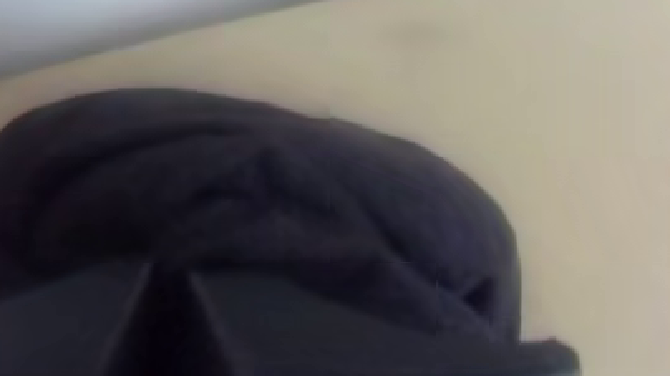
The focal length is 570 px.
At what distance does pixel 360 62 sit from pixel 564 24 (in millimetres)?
107

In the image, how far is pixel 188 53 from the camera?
12.23 inches

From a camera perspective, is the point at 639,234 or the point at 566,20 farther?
the point at 566,20

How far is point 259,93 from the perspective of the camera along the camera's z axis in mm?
282

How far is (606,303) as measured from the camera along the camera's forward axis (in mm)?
194

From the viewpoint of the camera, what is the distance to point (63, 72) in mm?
331

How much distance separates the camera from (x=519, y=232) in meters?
0.217

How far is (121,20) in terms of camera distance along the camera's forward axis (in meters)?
0.452

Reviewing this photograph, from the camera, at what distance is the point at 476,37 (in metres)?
0.270

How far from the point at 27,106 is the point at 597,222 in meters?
0.325

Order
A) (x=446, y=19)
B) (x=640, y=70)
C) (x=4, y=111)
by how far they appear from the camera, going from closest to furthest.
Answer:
(x=640, y=70) → (x=446, y=19) → (x=4, y=111)

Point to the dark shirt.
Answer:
[237,183]

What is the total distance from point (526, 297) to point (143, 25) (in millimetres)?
393

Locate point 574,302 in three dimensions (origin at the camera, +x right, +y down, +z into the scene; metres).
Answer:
(0.092, 0.044, 0.198)

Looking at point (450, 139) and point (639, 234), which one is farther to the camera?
point (450, 139)

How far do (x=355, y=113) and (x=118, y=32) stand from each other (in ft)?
0.986

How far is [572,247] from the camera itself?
0.683 ft

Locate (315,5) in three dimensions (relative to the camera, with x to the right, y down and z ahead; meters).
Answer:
(-0.008, -0.101, 0.307)
